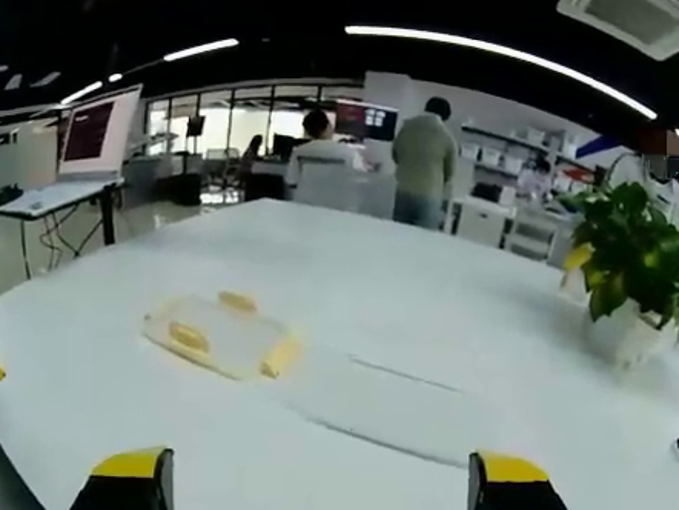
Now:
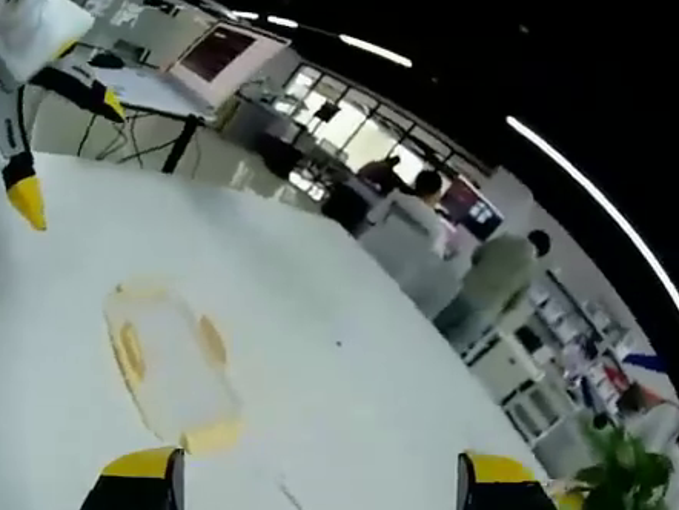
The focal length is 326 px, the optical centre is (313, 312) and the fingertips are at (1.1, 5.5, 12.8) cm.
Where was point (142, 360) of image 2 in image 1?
[201, 337]
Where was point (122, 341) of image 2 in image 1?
[174, 338]
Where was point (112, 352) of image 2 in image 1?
[168, 351]
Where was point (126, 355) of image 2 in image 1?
[184, 344]
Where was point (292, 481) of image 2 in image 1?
[359, 352]
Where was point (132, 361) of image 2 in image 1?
[193, 344]
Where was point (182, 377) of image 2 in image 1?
[231, 335]
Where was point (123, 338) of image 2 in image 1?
[175, 335]
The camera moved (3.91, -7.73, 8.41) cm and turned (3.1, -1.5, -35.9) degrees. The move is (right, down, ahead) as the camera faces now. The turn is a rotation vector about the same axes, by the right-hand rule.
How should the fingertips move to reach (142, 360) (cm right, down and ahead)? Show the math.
Match in image 1: (201, 337)
Lens distortion: too large to triangulate
Depth by eye ~ 26.5 cm
Right of the camera ~ -15.6 cm
Down from the camera ~ 4.3 cm
From the fingertips = (right, down, depth) - fingertips = (-15.6, 4.3, 26.5) - (1.1, 5.5, 12.8) = (-16.7, -1.2, 13.7) cm
Between the fingers? no
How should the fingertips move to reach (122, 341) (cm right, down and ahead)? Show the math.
Match in image 1: (174, 338)
Lens distortion: too large to triangulate
Depth by eye ~ 26.9 cm
Right of the camera ~ -18.1 cm
Down from the camera ~ 2.7 cm
From the fingertips = (right, down, depth) - fingertips = (-18.1, 2.7, 26.9) - (1.1, 5.5, 12.8) = (-19.2, -2.8, 14.1) cm
Between the fingers? no
